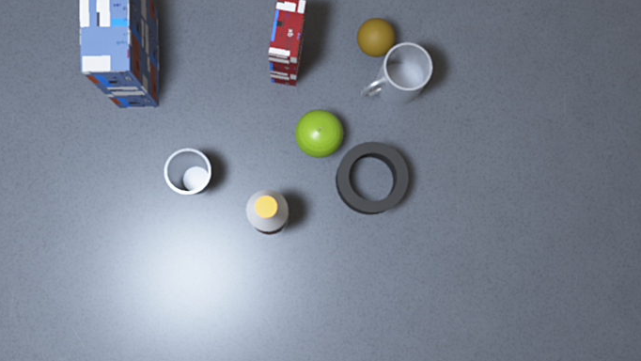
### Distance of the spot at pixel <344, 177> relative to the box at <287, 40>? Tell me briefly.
Around 0.231 meters, point to point.

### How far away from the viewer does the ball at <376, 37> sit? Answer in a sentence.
Its depth is about 1.162 meters.

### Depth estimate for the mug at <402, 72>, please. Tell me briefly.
Maybe 1.215 meters.

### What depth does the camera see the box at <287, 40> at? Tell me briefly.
1.050 meters from the camera.

